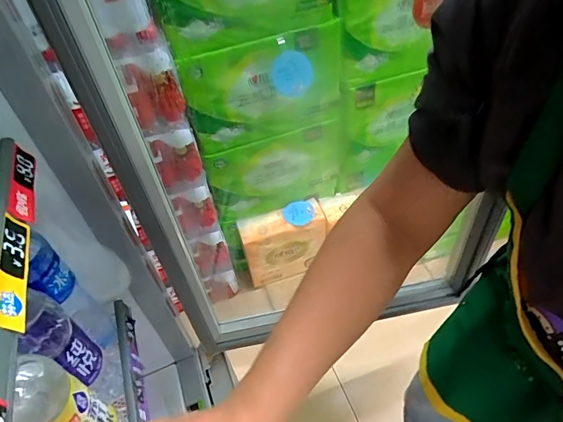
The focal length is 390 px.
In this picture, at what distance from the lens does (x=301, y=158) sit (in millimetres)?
1156

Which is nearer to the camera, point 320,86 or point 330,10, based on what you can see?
point 330,10

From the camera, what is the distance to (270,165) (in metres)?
1.128

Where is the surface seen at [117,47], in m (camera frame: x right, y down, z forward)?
(-0.301, -0.301, 0.716)

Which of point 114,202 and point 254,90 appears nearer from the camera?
point 114,202

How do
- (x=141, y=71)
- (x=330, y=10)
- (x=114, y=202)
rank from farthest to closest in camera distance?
(x=330, y=10) > (x=141, y=71) > (x=114, y=202)

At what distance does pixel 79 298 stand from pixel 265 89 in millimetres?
665

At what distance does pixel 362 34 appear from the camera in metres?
0.938

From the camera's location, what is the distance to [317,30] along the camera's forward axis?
2.964ft

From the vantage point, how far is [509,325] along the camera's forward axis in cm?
51.9

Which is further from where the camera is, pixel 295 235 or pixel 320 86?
pixel 295 235

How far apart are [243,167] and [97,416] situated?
0.808 meters

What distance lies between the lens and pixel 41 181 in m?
0.431

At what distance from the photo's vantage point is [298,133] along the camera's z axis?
108.5cm

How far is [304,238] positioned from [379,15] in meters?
0.638

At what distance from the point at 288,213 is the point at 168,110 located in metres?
0.454

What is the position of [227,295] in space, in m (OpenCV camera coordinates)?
(-0.179, 0.281, 1.290)

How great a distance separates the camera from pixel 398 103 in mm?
1106

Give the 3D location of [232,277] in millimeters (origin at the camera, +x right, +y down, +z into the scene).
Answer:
(-157, 216, 1255)

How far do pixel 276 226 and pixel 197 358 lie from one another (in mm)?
499

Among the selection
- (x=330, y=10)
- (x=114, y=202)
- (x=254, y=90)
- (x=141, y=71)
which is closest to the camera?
(x=114, y=202)

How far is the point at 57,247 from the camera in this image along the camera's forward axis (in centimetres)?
47.3

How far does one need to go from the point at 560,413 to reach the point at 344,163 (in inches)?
34.33
